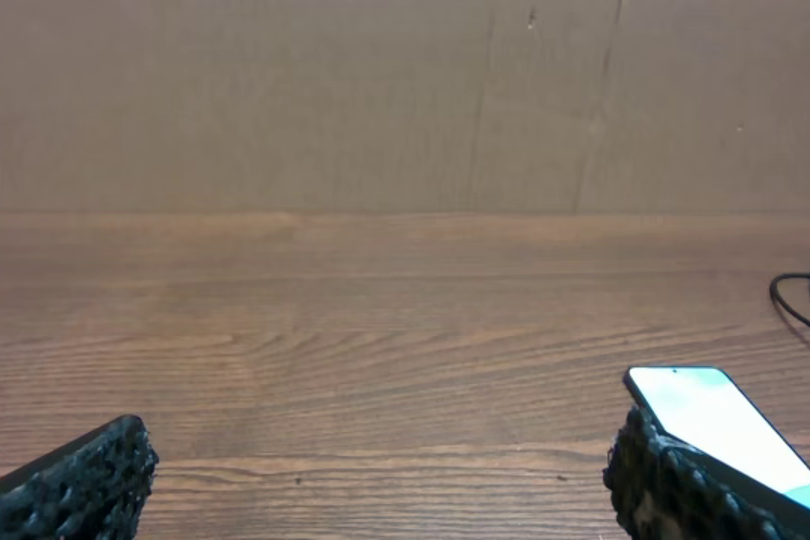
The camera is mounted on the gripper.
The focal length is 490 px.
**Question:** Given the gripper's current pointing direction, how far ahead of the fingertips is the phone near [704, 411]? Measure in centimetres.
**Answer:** It's 18.4 cm.

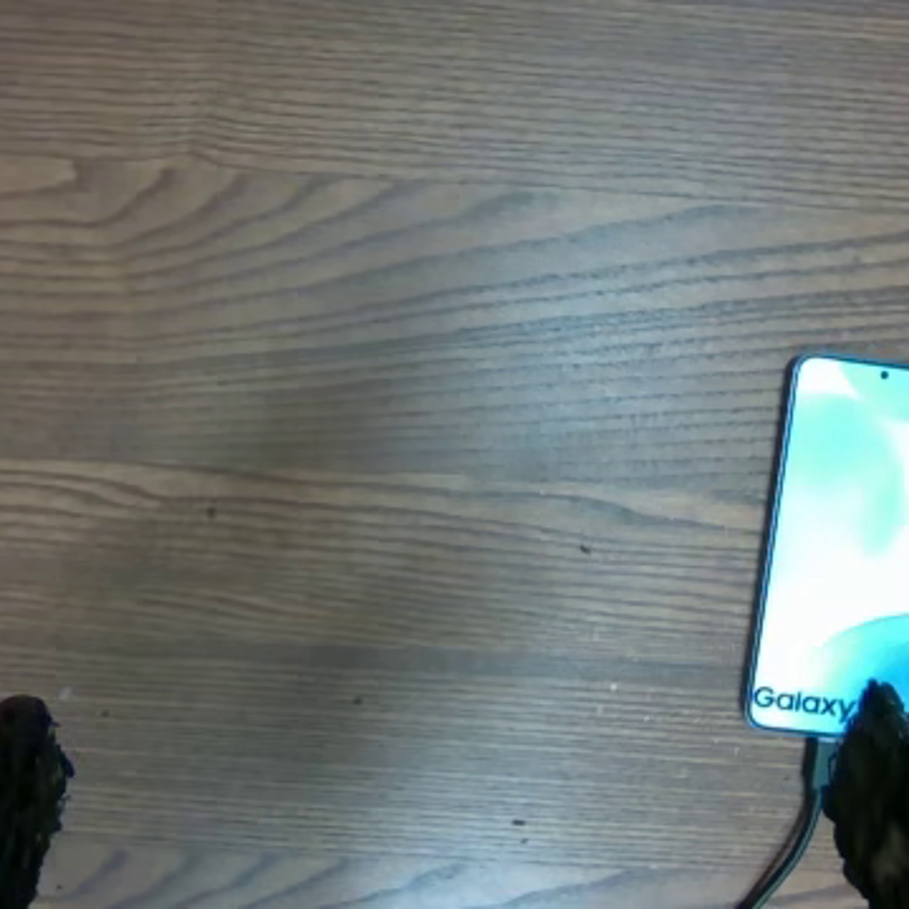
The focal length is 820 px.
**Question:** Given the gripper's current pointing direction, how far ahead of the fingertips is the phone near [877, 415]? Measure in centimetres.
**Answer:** It's 24.1 cm.

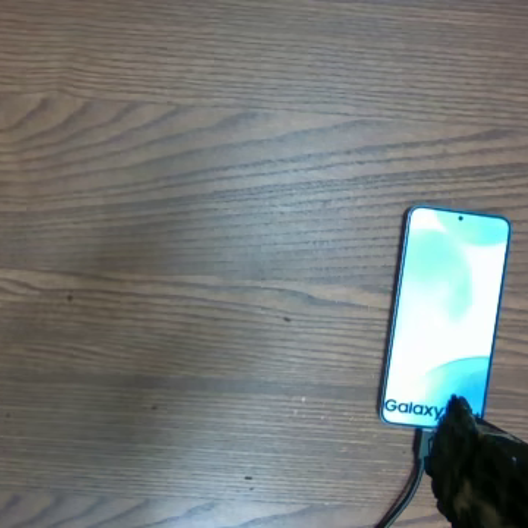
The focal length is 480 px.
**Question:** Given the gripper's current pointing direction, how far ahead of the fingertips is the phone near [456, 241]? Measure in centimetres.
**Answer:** It's 24.1 cm.

